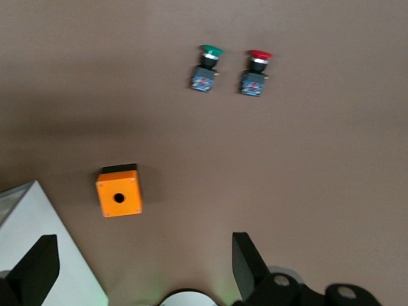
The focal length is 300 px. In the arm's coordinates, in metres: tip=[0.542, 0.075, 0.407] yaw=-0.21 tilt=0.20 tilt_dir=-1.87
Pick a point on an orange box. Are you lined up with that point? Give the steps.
Orange box: pixel (119, 192)
Going straight down, the gripper lands at: (161, 93)
Offset right in the picture ~ -0.078 m
Offset up in the picture ~ -0.175 m
Picture right, in the arm's axes = (cos(yaw), sin(yaw)) = (cos(-0.21), sin(-0.21)) = (0.978, -0.208)
Picture up, in the arm's axes = (-sin(yaw), cos(yaw)) = (0.208, 0.978)
Move = offset right * picture right + offset up * picture up = -0.078 * (0.978, -0.208) + (-0.175) * (0.208, 0.978) = (-0.113, -0.155) m
Target = tip + move = (0.542, 0.075) + (-0.113, -0.155) = (0.429, -0.080) m
Distance to move = sqrt((-0.113)**2 + (-0.155)**2) = 0.192 m
Lined up (within 0.02 m)? 0.192 >= 0.02, so no
